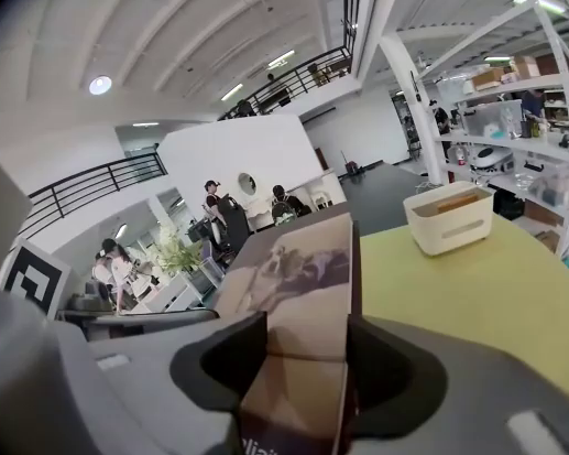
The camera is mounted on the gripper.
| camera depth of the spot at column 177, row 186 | 440 centimetres |
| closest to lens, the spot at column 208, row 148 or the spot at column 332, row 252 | the spot at column 332, row 252 |
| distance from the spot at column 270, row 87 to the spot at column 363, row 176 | 390 centimetres |
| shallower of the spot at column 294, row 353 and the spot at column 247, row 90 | the spot at column 294, row 353 |
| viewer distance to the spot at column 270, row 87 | 425 centimetres |
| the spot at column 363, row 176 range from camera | 435 centimetres |
